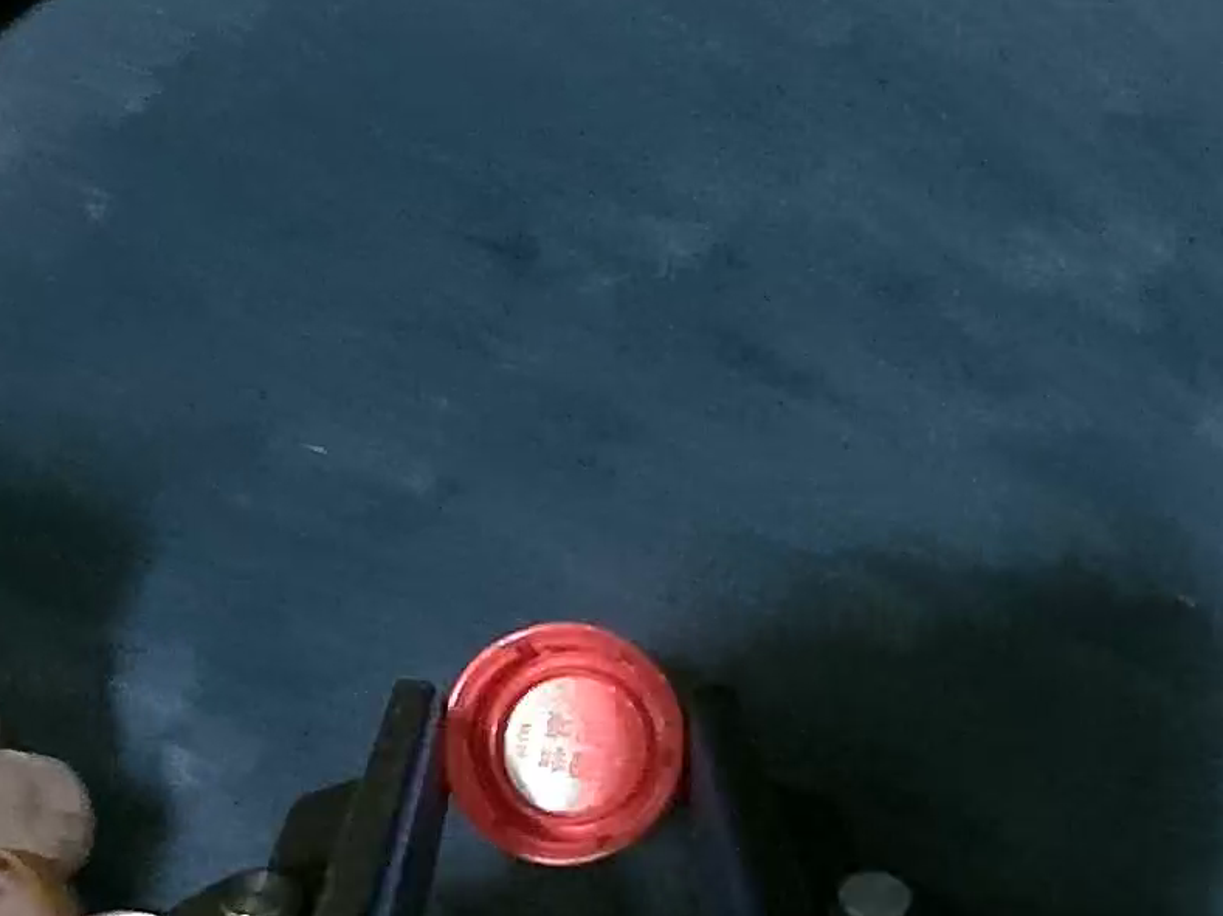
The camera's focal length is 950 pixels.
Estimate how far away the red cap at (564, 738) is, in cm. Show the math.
True span ≈ 3.0 cm
Edge pixels: (564, 623), (564, 864)
Span in pixels = 864 - 623 = 241 px
Depth = focal length × true span / span in pixels = 950 × 3.0 / 241 = 11.8 cm
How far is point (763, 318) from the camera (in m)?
0.17
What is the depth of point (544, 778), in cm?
11.4
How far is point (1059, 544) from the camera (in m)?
0.14
